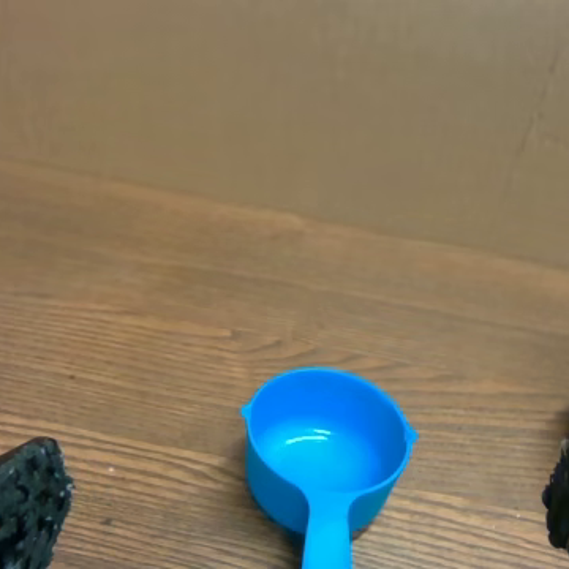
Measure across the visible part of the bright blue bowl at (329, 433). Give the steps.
Real span: about 9.4 cm
Edges: (278, 522), (358, 376)
Span in pixels = sqrt((358 - 278)^2 + (522 - 376)^2) = 166 px
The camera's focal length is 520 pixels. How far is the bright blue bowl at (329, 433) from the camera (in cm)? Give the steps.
Distance from the camera = focal length * real span / span in pixels = 520 * 9.4 / 166 = 29.4 cm
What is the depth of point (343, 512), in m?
0.22
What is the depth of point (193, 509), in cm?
27.0
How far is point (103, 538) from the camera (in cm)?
24.9
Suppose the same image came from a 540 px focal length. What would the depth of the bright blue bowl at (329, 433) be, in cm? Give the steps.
Distance from the camera = focal length * real span / span in pixels = 540 * 9.4 / 166 = 30.6 cm
